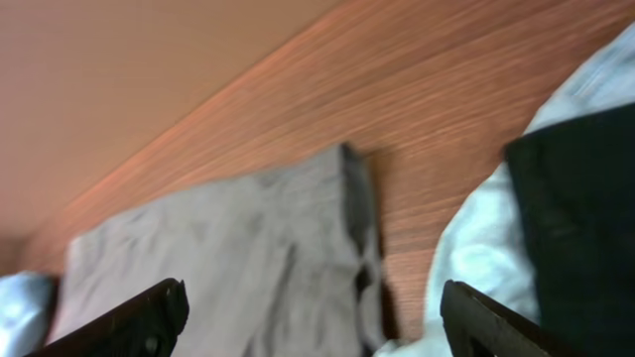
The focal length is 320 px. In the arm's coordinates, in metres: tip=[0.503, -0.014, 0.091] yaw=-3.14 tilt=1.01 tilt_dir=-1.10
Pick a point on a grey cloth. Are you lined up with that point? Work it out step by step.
Grey cloth: at (263, 236)
Going straight down, the gripper lands at: (426, 309)
Gap right in the image ~ -0.127 m
Gap up in the image ~ 0.058 m
Image right, in the arm's axes = (cos(yaw), sin(yaw)) = (cos(-3.14), sin(-3.14)) = (-1.000, -0.002)
Image up, in the arm's axes = (-sin(yaw), cos(yaw)) = (0.002, -1.000)
Move = gap right * image right + gap up * image up = -0.127 * (-1.000, -0.002) + 0.058 * (0.002, -1.000) = (0.127, -0.058) m
Goal = tip + move = (0.503, -0.014) + (0.127, -0.058) = (0.630, -0.072) m
Length of the move = sqrt(0.127**2 + (-0.058)**2) = 0.140 m
Lined up (within 0.02 m)? 0.140 >= 0.02, so no
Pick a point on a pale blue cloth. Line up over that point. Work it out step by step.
Pale blue cloth: at (479, 254)
Going straight down, the gripper lands at: (426, 309)
Gap right in the image ~ 0.032 m
Gap up in the image ~ 0.023 m
Image right, in the arm's axes = (cos(yaw), sin(yaw)) = (cos(-3.14), sin(-3.14)) = (-1.000, -0.002)
Image up, in the arm's axes = (-sin(yaw), cos(yaw)) = (0.002, -1.000)
Move = gap right * image right + gap up * image up = 0.032 * (-1.000, -0.002) + 0.023 * (0.002, -1.000) = (-0.032, -0.023) m
Goal = tip + move = (0.503, -0.014) + (-0.032, -0.023) = (0.471, -0.037) m
Length of the move = sqrt((-0.032)**2 + (-0.023)**2) = 0.039 m
Lined up before the move (within 0.02 m)? 0.039 >= 0.02, so no
